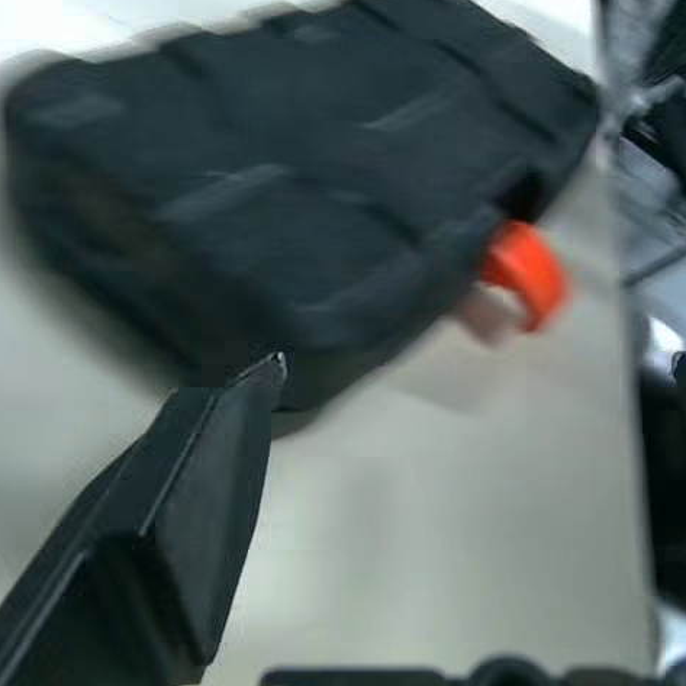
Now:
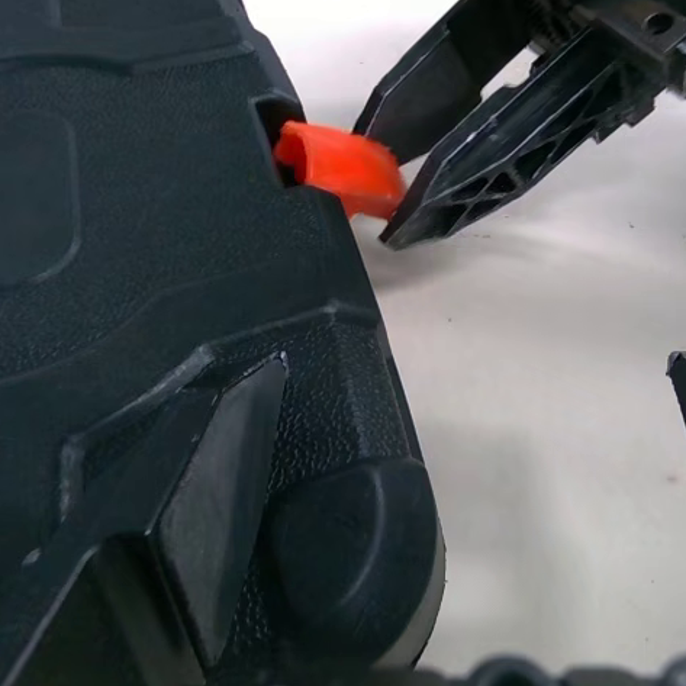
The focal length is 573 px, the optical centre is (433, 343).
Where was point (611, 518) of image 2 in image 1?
hidden
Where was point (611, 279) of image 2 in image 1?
hidden
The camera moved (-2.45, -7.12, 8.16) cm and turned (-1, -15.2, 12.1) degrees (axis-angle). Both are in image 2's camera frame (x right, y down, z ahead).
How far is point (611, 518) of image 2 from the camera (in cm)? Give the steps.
In image 1: hidden, so can't triangulate
Depth by eye ≈ 14.2 cm
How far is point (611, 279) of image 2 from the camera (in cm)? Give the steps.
In image 1: hidden, so can't triangulate
Depth by eye ≈ 18.7 cm
